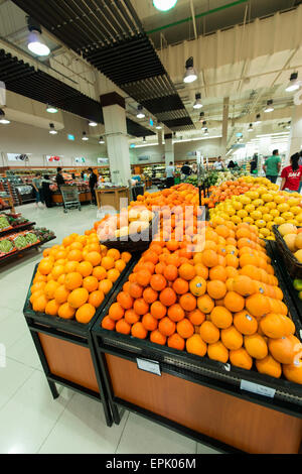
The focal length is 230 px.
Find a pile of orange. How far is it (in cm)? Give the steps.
Location: (76, 277)
Opposite edges: (33, 310), (116, 249)
Span in pixels = √((116 − 33)² + (310 − 249)²) = 103 px
Real span ≈ 46.6 cm
Distance from the camera = focal length × real span / span in pixels = 230 × 46.6 / 103 = 104.1 cm
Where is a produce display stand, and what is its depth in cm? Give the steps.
Location: (69, 350)
Opposite edges: (35, 267), (108, 425)
Span in pixels = √((108 − 35)² + (425 − 267)²) = 174 px
Real span ≈ 79.4 cm
Distance from the camera = focal length × real span / span in pixels = 230 × 79.4 / 174 = 105.0 cm
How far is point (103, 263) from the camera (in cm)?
111.1
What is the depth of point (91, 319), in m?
0.94
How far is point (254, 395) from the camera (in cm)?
73.7
